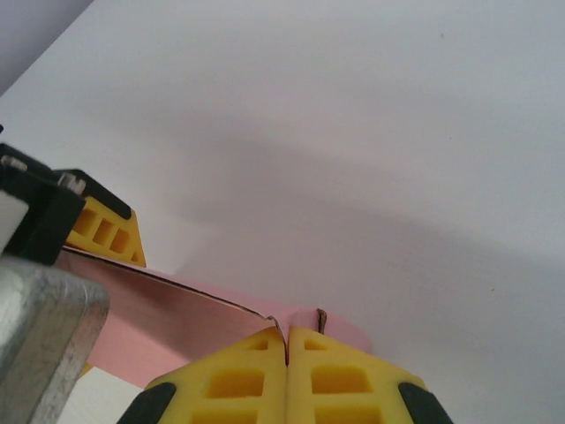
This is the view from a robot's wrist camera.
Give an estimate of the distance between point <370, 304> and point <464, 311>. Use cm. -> Somewhere around 5.1 cm.
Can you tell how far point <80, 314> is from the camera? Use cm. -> Roughly 7.4 cm.
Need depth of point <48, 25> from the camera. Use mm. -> Looks like 581 mm.
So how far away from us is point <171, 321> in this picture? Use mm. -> That's 126 mm.
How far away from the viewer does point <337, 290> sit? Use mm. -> I'd estimate 215 mm.
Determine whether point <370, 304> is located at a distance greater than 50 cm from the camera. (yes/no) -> No
